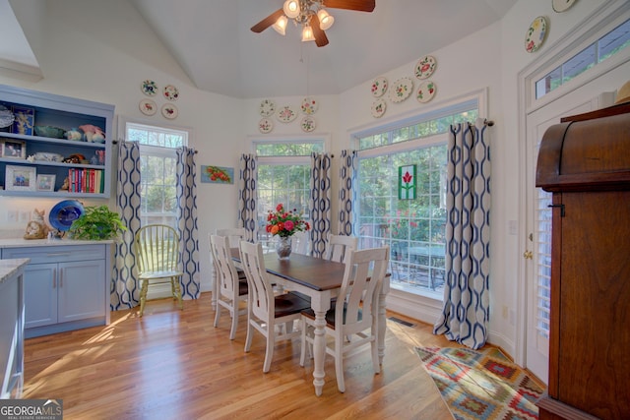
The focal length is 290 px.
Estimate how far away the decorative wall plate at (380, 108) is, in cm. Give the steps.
Edges: (379, 98), (379, 118)
Physical size ~ 26.0 cm
Apparent size = 118 - 98 = 20 px
Distance from the camera = focal length * physical size / apparent size = 290 * 26.0 / 20 = 377.0 cm
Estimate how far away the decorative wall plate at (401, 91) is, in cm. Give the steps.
Edges: (401, 77), (401, 102)
Physical size ~ 30.0 cm
Apparent size = 102 - 77 = 25 px
Distance from the camera = focal length * physical size / apparent size = 290 * 30.0 / 25 = 348.0 cm
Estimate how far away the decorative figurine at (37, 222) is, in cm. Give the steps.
Edges: (36, 208), (36, 239)
Physical size ~ 33.3 cm
Apparent size = 239 - 208 = 31 px
Distance from the camera = focal length * physical size / apparent size = 290 * 33.3 / 31 = 311.5 cm
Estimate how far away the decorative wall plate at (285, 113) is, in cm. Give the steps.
Edges: (276, 114), (297, 114)
Physical size ~ 33.3 cm
Apparent size = 297 - 276 = 21 px
Distance from the camera = focal length * physical size / apparent size = 290 * 33.3 / 21 = 459.9 cm
